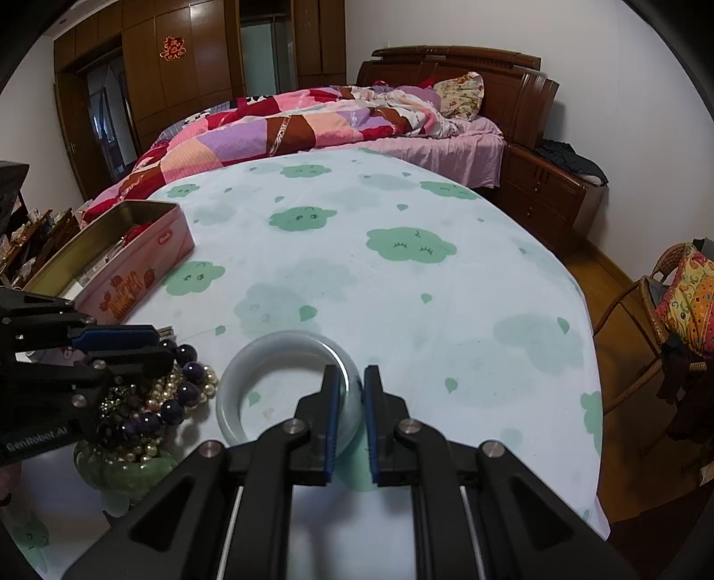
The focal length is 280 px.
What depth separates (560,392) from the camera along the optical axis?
11.1cm

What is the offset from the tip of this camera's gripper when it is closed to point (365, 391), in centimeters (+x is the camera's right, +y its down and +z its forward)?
(0.6, -0.3, -2.7)

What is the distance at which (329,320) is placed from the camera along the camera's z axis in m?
0.165

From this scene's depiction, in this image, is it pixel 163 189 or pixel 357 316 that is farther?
pixel 163 189

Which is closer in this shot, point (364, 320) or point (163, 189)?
point (364, 320)

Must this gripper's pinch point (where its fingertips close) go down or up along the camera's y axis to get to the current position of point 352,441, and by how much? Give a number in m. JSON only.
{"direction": "down", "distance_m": 0.026}

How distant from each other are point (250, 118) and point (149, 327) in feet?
3.729

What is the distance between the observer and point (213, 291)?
189 millimetres

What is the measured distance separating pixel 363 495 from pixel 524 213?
154.6 centimetres

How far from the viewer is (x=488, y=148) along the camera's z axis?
43.22 inches

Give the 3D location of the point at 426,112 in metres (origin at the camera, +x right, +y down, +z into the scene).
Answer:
(0.366, -0.899, 1.008)

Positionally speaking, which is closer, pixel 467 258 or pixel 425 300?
pixel 425 300

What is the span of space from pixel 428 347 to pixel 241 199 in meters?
0.267

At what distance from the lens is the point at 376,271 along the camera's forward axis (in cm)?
19.2

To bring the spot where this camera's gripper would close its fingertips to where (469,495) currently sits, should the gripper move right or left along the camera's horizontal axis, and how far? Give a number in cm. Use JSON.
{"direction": "right", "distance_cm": 3.4}

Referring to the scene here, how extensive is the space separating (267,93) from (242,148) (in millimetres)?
3304

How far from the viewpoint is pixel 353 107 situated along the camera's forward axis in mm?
1017

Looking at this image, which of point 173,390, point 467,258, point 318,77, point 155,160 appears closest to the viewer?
point 173,390

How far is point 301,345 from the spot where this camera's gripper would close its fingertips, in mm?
32

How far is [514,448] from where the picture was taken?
98 millimetres

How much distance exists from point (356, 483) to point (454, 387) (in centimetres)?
6.7

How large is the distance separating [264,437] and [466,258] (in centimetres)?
18.4

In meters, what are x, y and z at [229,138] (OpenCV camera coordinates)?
(-0.411, -0.571, 0.751)

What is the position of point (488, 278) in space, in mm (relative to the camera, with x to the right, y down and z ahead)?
(100, -19, 177)

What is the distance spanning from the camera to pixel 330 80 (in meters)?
2.525

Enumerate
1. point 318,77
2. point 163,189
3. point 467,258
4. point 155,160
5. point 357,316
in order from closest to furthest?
point 357,316 → point 467,258 → point 163,189 → point 155,160 → point 318,77

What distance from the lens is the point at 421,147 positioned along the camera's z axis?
0.988 m
